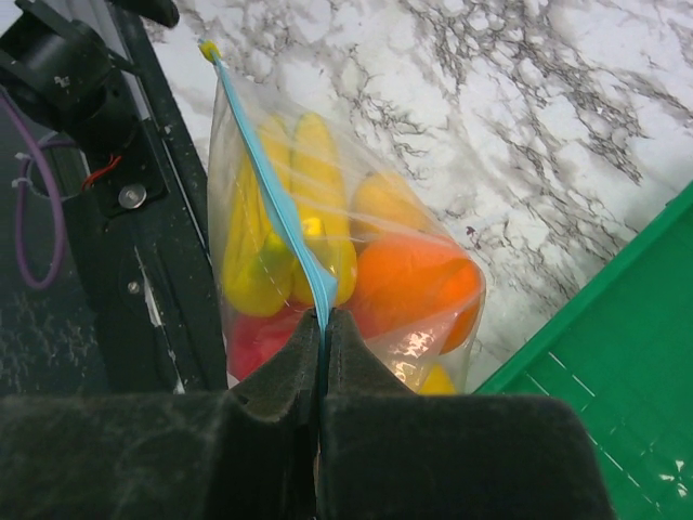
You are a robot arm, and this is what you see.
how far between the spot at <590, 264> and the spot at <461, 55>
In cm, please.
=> Around 27cm.
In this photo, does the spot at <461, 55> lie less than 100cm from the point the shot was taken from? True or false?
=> True
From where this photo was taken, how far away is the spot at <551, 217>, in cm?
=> Approximately 40cm.
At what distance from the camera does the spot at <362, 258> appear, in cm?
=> About 21cm from the camera.
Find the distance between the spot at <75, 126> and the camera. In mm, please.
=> Estimated at 409mm.
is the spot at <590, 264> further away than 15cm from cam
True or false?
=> True
